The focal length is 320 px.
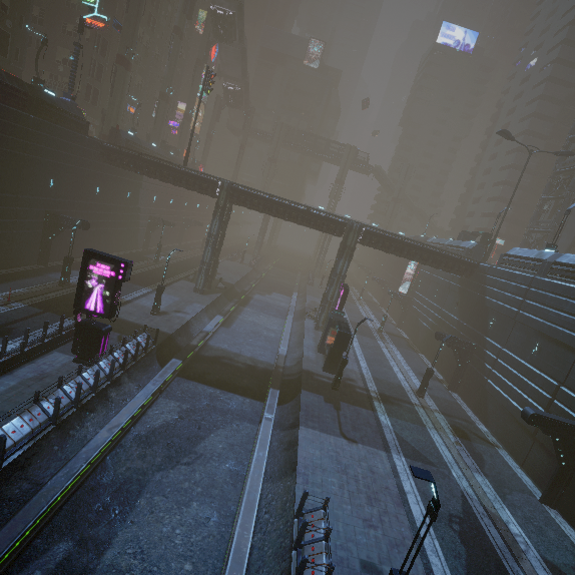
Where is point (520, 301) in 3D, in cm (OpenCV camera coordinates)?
(1808, 102, 2420)

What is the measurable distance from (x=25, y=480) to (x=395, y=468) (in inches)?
620

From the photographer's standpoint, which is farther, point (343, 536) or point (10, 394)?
point (10, 394)

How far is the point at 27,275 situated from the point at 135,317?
974 centimetres

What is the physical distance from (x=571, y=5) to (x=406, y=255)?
202ft

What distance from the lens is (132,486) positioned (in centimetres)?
1296

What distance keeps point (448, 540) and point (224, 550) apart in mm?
9113

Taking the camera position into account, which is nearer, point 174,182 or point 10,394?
point 10,394

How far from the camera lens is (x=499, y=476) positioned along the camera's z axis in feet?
61.1

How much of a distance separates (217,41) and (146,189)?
104ft

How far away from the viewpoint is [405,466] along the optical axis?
17.1 m

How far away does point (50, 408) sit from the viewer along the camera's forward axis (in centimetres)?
1347

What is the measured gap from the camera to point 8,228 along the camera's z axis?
25217mm

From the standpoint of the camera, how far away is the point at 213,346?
2643 centimetres

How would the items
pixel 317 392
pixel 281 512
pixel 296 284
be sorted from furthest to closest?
pixel 296 284 → pixel 317 392 → pixel 281 512

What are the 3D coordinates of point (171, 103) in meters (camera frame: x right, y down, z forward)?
(-21.77, -34.81, 60.66)

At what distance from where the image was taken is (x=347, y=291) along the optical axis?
29.3m

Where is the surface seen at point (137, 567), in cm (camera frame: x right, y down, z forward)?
(-467, 875, 1043)

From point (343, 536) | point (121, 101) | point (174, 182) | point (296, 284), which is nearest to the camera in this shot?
point (343, 536)

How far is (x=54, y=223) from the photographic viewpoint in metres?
28.1

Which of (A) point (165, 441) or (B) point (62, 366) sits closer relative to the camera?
(A) point (165, 441)

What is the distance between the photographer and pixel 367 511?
13.6 m

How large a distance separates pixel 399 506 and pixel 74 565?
480 inches
